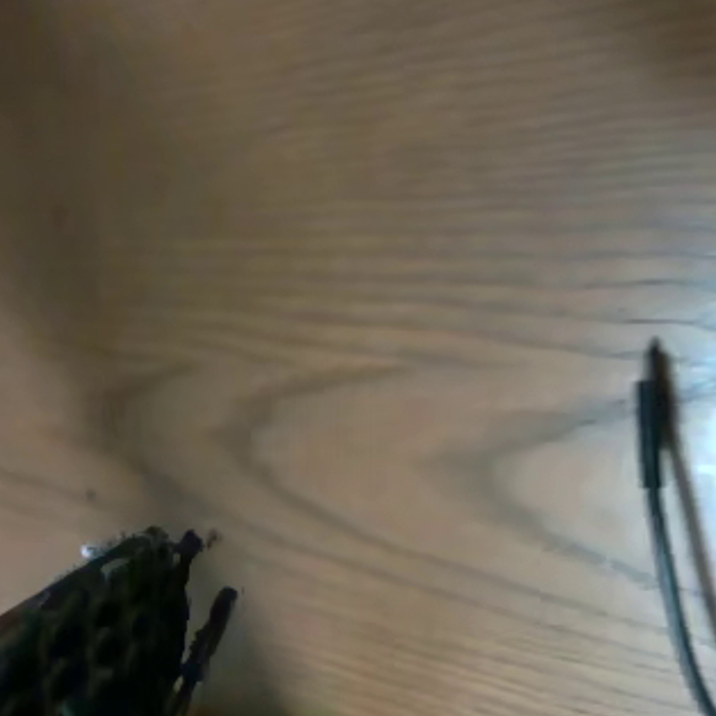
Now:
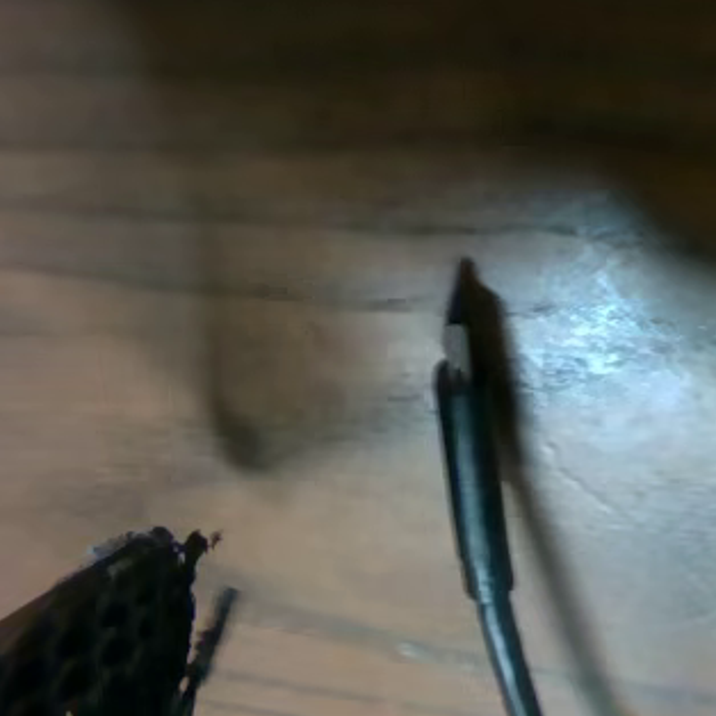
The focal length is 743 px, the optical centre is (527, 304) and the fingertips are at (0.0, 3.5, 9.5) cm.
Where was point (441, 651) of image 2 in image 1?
[627, 568]
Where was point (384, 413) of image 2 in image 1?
[611, 411]
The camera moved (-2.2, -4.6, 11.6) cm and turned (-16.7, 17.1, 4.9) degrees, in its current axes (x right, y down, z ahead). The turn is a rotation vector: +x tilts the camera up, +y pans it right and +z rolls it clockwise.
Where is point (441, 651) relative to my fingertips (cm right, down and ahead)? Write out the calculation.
Match in image 1: (627, 568)
Lens distortion: small
Corrected for the turn = (627, 568) rotated by (16.7, -17.1, -4.9) degrees = (415, 341)
Disparity in y = 341 - 651 = -310 px
Pixels from centre = 341 - 304 = 37 px
Depth = (focal length · move down - pixels from centre · move ahead) / disparity = (743 · (-4.6) - 37 · 11.6) / (-310) = (-3417.8 - 429.2) / (-310) = -3847 / (-310) = 12.4 cm
Right of the camera = (x - centre x) · depth / focal length = (441 - 527) · 12.4 / 743 = -1.4 cm
Down from the camera = (y - centre y) · depth / focal length = (651 - 304) · 12.4 / 743 = 5.8 cm
From the fingertips = (right, down, depth) - fingertips = (-1.4, 5.8, 12.4) - (0.0, 3.5, 9.5) = (-1.4, 2.3, 2.9) cm
Would the fingertips close on that exact spot? no
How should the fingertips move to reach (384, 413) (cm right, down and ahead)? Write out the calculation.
Match in image 1: (611, 411)
Lens distortion: small
Corrected for the turn = (611, 411) rotated by (16.7, -17.1, -4.9) degrees = (385, 194)
Disparity in y = 194 - 413 = -219 px
Pixels from centre = 194 - 304 = -110 px
Depth = (focal length · move down - pixels from centre · move ahead) / disparity = (743 · (-4.6) - (-110) · 11.6) / (-219) = (-3417.8 - (-1276)) / (-219) = -2141.8 / (-219) = 9.8 cm
Right of the camera = (x - centre x) · depth / focal length = (384 - 527) · 9.8 / 743 = -1.9 cm
Down from the camera = (y - centre y) · depth / focal length = (413 - 304) · 9.8 / 743 = 1.4 cm
From the fingertips = (right, down, depth) - fingertips = (-1.9, 1.4, 9.8) - (0.0, 3.5, 9.5) = (-1.9, -2.1, 0.3) cm
Would the fingertips close on that exact spot? maybe
